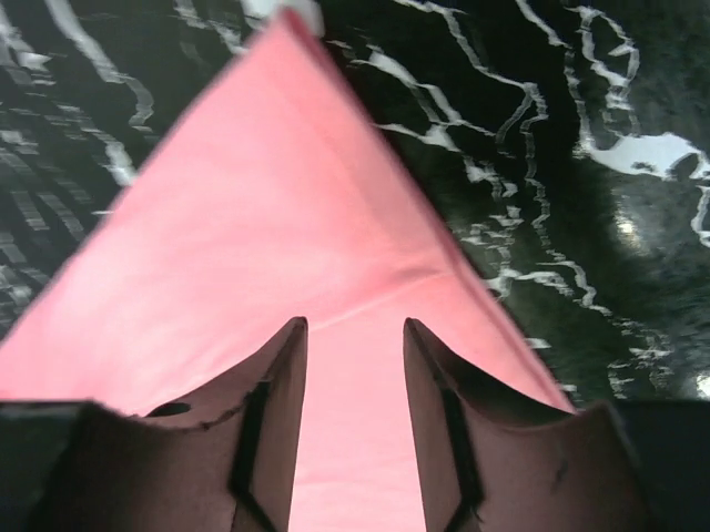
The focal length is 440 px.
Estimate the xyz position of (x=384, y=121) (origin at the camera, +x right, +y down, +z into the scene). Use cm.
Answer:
(1.0, -5.9, 17.0)

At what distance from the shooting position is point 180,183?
0.22 metres

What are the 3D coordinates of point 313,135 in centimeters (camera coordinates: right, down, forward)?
(-1.9, -5.7, 18.3)

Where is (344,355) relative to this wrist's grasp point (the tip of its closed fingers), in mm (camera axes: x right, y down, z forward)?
(-6, 26, 86)

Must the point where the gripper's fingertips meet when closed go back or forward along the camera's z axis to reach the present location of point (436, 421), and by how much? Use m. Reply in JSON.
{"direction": "back", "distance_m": 0.065}

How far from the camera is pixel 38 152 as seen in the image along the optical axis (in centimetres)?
25.0

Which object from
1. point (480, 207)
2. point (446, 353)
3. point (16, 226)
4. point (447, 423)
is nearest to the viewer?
point (447, 423)

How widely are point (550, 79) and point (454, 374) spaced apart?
0.356ft

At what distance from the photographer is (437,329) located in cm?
20.5

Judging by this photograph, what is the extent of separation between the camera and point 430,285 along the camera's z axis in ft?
0.64

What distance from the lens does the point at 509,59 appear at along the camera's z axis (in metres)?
0.14

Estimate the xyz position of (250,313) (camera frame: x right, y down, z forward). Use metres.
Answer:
(-0.062, 0.024, 0.246)

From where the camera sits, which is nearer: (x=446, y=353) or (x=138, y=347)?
(x=446, y=353)

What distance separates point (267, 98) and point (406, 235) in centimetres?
8.3

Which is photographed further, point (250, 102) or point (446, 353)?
point (250, 102)

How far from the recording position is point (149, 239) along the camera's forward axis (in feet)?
0.82

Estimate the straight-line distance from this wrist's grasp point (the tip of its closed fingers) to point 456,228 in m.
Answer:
0.06

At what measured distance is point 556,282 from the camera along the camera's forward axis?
0.573 ft

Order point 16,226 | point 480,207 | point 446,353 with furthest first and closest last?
point 16,226 → point 480,207 → point 446,353

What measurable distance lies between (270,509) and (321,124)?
0.14 m

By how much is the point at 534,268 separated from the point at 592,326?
0.114 feet

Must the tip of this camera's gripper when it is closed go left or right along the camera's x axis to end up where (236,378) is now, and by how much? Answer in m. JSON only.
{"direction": "left", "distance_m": 0.024}

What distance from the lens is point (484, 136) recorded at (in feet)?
0.52

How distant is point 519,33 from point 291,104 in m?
0.09

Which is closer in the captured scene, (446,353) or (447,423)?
(447,423)

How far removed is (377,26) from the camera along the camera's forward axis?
155 millimetres
